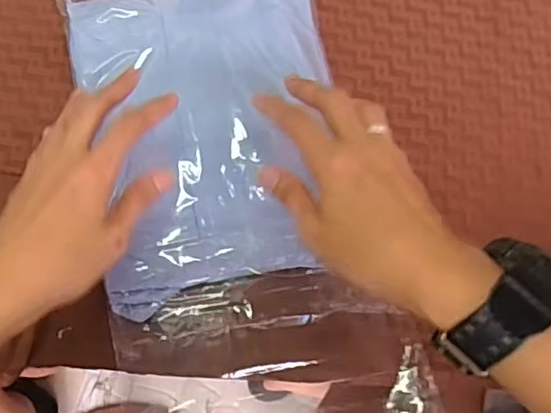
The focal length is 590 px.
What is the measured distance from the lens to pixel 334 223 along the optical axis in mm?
343

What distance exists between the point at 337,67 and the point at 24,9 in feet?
0.907

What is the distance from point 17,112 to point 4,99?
16 mm

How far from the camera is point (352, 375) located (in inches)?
17.94

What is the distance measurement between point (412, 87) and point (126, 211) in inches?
11.72

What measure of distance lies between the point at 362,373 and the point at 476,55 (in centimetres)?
29.3

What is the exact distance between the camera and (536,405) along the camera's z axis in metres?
0.303

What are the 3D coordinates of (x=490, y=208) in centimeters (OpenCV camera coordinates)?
(16.4, 0.1, 51.9)

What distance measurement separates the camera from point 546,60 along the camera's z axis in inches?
22.62

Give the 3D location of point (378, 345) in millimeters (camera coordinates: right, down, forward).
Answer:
(71, 103, 465)

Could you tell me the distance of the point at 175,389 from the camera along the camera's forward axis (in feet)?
3.328

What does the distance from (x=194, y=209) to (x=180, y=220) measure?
1.3cm

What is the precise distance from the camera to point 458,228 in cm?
51.6

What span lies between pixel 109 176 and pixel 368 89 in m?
0.274

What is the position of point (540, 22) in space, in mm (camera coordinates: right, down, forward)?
(226, -163, 586)

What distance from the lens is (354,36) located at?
1.782 ft

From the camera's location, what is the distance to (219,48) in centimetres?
46.1

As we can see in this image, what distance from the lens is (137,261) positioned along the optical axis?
423 mm
